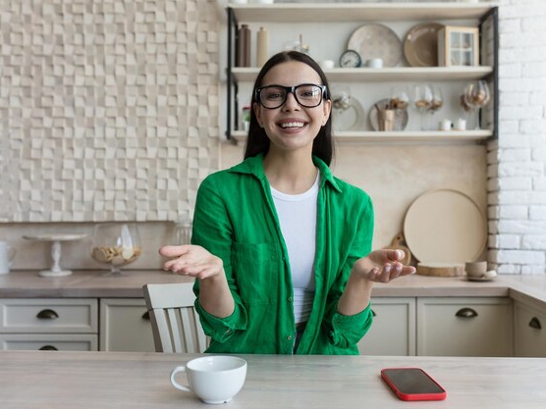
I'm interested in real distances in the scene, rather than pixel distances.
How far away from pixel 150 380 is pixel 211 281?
263 millimetres

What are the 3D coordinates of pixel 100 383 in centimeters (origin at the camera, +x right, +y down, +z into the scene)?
(-33, 34, 104)

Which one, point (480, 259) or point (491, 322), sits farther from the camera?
point (480, 259)

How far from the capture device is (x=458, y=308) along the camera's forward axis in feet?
7.79

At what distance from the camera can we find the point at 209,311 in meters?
1.34

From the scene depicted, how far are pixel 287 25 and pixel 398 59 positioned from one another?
63cm

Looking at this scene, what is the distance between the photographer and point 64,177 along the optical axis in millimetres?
2996

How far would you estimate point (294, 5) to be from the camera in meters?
2.77

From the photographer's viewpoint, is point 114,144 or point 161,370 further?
point 114,144

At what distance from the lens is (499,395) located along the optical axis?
97 centimetres

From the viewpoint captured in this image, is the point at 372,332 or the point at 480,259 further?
the point at 480,259

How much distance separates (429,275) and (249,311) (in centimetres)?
146

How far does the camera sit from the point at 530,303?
6.95 feet

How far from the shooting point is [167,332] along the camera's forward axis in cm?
159

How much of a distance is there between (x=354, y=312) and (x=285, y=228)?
0.30m

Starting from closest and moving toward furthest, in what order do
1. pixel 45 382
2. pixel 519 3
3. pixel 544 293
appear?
pixel 45 382 → pixel 544 293 → pixel 519 3

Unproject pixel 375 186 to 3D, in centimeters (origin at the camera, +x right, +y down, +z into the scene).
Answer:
(56, -10, 298)

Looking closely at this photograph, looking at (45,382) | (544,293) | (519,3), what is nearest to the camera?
(45,382)

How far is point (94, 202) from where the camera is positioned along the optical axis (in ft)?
9.78

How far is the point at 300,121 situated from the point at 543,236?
1.84 m

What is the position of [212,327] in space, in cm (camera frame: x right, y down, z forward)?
(-15, 30, 136)

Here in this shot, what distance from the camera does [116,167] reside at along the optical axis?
2979 mm

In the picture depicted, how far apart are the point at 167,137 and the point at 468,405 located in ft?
7.72
